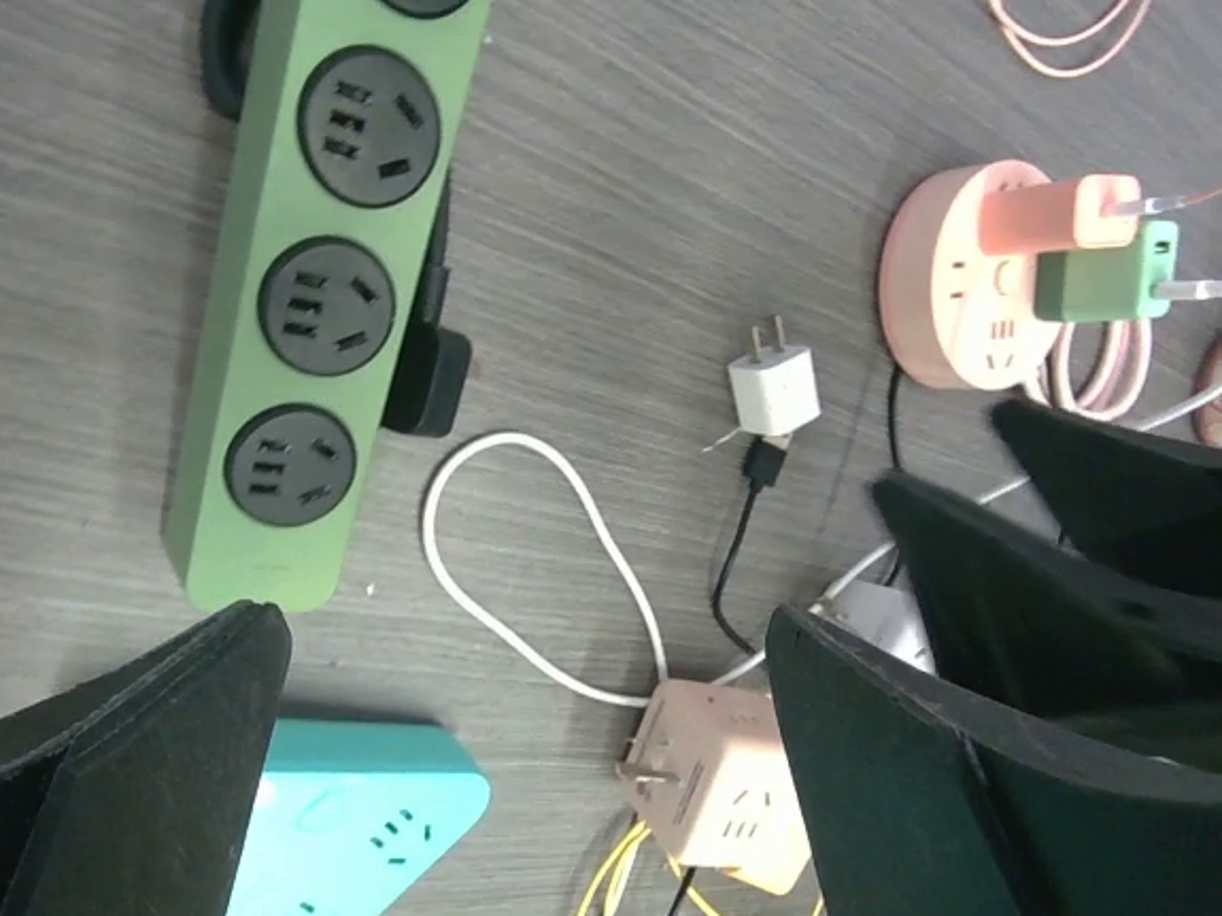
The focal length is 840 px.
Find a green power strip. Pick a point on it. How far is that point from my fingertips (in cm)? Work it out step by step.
Where the fingertips would meet: at (525, 617), depth: about 14.9 cm
Green power strip: at (355, 96), depth: about 19.5 cm
Forward = object depth - fingertip depth = 19.5 - 14.9 = 4.6 cm
Right of the fingertips: about -4.1 cm
Down from the fingertips: about -11.7 cm
Total distance = sqrt(forward^2 + right^2 + down^2) = sqrt(4.6^2 + (-4.1)^2 + (-11.7)^2) = 13.2 cm
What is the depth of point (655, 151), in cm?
30.8
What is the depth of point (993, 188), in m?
0.355
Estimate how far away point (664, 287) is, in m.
0.323
